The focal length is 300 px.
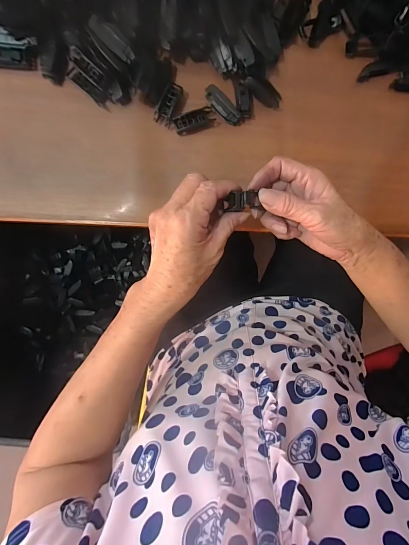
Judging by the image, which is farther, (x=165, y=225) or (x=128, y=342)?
(x=128, y=342)

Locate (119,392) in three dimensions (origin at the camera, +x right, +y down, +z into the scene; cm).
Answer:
(-7.9, 11.8, 32.7)

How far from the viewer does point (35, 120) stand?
37.3cm

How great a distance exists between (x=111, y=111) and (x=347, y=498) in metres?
0.433

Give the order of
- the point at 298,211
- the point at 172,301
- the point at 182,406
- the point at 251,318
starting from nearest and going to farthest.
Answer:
the point at 298,211
the point at 172,301
the point at 182,406
the point at 251,318

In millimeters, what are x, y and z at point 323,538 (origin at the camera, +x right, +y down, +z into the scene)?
(74, 159, 179)

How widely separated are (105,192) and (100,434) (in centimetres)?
26.2

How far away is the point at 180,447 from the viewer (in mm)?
271

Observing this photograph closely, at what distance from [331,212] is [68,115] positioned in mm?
318

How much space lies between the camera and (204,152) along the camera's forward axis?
36.4 centimetres

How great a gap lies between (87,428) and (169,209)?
0.224 meters

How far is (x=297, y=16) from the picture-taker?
1.132 ft

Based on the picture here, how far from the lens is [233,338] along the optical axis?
380 millimetres

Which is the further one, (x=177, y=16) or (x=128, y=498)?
(x=177, y=16)

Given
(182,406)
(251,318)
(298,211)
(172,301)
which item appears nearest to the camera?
(298,211)

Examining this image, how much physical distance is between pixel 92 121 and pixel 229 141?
160mm

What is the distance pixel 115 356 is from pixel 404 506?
0.261 metres

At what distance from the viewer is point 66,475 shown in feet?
1.060

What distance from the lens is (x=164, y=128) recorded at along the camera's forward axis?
0.364 meters

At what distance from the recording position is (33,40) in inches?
13.61

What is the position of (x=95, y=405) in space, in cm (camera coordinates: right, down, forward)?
(-9.7, 12.5, 31.7)

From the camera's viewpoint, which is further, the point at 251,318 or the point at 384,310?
the point at 251,318

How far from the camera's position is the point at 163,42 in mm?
324
